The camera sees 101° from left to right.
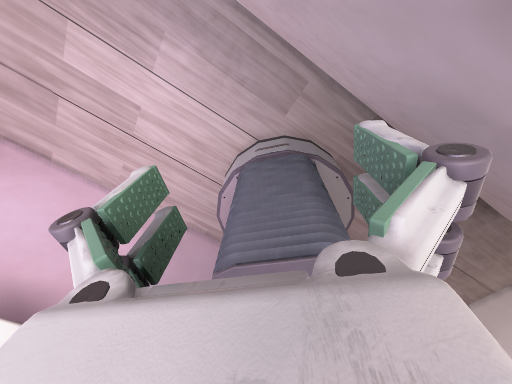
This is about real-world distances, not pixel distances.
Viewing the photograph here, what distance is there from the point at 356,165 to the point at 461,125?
0.71m

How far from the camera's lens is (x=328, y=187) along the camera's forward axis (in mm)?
824

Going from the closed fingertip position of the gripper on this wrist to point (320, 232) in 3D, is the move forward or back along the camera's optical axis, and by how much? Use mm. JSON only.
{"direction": "forward", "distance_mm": 265}

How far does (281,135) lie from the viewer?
986 millimetres

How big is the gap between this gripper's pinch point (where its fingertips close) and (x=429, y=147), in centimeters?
8.3

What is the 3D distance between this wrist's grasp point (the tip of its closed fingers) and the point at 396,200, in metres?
0.09

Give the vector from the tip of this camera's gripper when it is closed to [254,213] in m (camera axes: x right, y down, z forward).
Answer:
(-0.004, 0.056, 0.371)

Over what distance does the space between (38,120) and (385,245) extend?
1479 millimetres

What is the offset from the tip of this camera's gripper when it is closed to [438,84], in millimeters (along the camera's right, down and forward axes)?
(240, -137, 148)

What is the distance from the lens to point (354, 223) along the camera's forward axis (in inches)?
48.45

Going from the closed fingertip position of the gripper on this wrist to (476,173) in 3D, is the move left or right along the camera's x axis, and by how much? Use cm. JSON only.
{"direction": "right", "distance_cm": 6.1}

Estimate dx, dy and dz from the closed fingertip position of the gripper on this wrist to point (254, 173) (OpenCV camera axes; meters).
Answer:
(-0.006, -0.057, 0.569)

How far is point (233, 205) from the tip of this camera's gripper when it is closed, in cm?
46.3

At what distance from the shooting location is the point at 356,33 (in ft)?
1.01

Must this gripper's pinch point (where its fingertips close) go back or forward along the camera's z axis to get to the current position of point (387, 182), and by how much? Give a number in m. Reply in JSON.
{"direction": "back", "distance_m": 0.044}

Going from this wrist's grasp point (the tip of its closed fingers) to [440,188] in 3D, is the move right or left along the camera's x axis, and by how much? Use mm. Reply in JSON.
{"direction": "right", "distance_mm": 49}

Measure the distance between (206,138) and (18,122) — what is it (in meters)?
0.91

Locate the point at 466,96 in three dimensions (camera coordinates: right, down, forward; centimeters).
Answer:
(25.7, -11.7, 25.6)

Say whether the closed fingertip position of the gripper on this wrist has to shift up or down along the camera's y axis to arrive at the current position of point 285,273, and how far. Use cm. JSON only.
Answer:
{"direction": "down", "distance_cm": 2.2}

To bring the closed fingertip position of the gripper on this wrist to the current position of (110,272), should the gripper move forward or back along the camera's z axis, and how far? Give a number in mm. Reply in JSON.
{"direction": "back", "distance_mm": 78}
